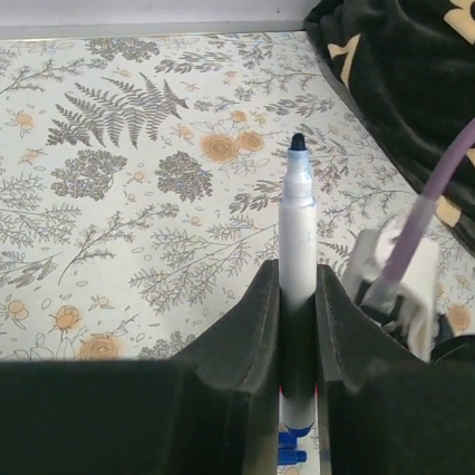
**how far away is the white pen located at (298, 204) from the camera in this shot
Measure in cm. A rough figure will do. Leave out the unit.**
11

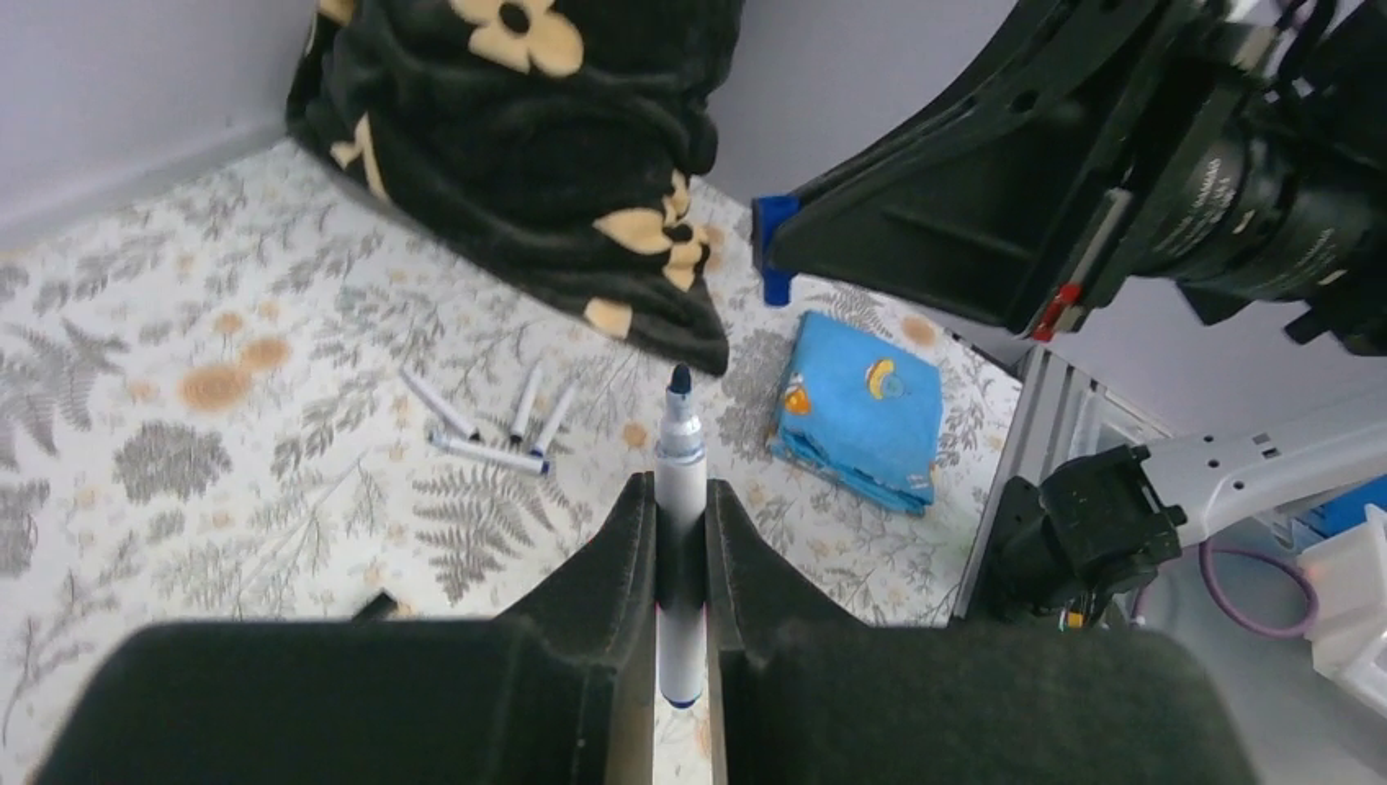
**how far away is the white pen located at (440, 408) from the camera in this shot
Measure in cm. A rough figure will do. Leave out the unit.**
51

